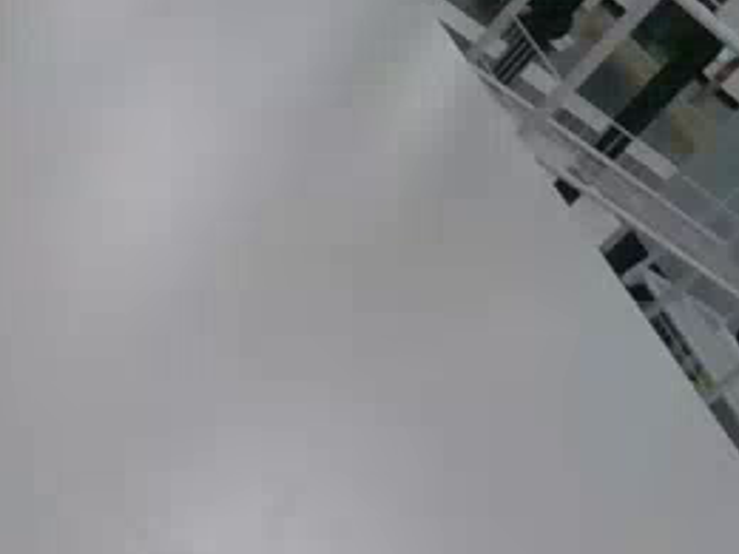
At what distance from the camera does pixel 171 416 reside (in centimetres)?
29.1

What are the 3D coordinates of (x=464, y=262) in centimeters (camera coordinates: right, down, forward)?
(4.3, -0.5, 53.7)

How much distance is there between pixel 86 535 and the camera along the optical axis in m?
0.236

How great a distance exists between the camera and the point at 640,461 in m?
0.492

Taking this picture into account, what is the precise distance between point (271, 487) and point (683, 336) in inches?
81.29

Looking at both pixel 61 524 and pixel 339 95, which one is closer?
pixel 61 524

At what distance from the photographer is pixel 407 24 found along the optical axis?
84.7 centimetres

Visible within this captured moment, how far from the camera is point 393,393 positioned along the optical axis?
388mm

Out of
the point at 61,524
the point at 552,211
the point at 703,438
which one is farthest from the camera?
the point at 552,211

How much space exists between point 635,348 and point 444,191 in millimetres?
129

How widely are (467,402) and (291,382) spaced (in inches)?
3.81

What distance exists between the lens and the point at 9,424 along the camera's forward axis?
0.246 m

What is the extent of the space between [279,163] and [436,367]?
4.64 inches

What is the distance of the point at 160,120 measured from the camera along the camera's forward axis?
43.7 cm

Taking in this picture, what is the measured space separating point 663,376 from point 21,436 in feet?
1.401

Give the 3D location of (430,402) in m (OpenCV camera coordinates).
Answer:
(0.021, 0.045, 0.402)

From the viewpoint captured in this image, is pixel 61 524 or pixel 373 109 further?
pixel 373 109

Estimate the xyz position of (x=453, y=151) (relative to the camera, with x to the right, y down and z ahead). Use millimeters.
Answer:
(46, -70, 666)

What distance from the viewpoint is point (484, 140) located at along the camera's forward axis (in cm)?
73.6

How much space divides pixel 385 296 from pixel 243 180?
0.236 ft

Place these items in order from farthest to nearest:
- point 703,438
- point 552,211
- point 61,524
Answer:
point 552,211
point 703,438
point 61,524

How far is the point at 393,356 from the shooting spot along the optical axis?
410mm
